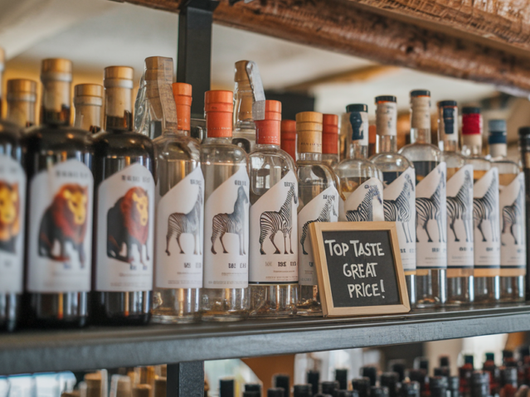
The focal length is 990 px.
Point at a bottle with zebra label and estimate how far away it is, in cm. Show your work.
Position in the image: (223, 215)
Endpoints: (220, 90), (226, 319)
Span in pixels = sqrt((226 - 220)**2 + (319 - 90)**2) = 229 px
True span ~ 28.0 cm
Distance = focal length * true span / span in pixels = 990 * 28.0 / 229 = 121.0 cm
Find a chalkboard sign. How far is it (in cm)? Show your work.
Position in the image: (359, 268)
Endpoints: (328, 222), (390, 313)
Span in pixels = sqrt((390 - 328)**2 + (313 - 222)**2) = 110 px
True span ~ 14.3 cm
Distance = focal length * true span / span in pixels = 990 * 14.3 / 110 = 128.7 cm
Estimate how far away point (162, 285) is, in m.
1.147
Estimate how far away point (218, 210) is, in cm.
120.6
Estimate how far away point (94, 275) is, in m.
1.065
